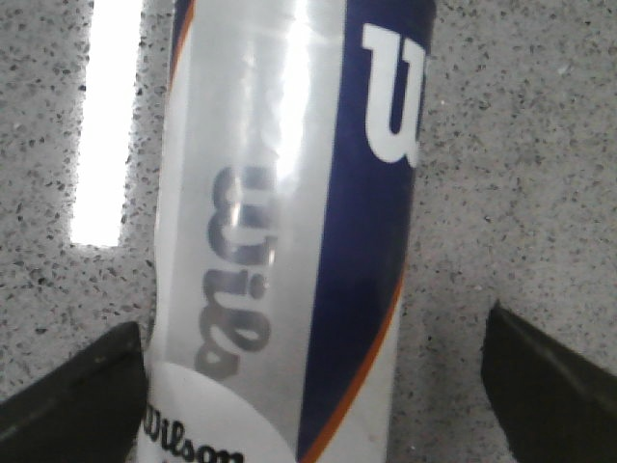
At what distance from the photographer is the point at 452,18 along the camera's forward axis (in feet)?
0.62

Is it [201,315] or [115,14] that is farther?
[115,14]

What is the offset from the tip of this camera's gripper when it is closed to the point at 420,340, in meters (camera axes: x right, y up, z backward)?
(0.044, -0.017, -0.079)

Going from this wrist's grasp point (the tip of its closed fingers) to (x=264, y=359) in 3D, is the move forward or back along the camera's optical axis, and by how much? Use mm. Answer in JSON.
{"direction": "back", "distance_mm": 32}

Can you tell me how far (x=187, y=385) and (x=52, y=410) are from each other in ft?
0.07

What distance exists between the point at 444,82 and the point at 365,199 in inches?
4.89

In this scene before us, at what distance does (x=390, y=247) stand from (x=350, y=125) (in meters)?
0.02

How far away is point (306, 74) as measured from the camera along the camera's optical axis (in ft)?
0.26

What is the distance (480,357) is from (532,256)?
1.90 inches

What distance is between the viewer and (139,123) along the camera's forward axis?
167 mm

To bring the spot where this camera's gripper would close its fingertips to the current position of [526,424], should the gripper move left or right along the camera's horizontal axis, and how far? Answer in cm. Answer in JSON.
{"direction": "right", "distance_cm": 4.0}

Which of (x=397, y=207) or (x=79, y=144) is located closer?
(x=397, y=207)

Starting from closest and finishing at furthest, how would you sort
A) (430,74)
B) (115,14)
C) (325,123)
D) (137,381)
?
(325,123) → (137,381) → (115,14) → (430,74)

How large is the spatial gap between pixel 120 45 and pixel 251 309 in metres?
0.12

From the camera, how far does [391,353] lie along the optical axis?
9.4 centimetres

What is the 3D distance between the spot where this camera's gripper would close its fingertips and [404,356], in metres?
0.09

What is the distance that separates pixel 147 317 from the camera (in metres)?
0.17

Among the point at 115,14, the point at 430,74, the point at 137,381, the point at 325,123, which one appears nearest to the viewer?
the point at 325,123

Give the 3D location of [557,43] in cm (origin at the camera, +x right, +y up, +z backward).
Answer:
(10.4, 7.3, -19.8)

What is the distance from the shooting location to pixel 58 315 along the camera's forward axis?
0.17m

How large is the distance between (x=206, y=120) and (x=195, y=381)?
4.7 cm

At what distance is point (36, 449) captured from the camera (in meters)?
0.07

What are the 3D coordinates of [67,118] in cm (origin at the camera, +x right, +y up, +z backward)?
(-8.1, 3.5, -16.3)

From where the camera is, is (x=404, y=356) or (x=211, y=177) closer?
(x=211, y=177)

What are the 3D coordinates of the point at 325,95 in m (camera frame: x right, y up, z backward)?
(0.003, 0.021, -0.081)

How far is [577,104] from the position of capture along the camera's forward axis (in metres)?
0.20

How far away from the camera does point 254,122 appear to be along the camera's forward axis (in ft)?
0.27
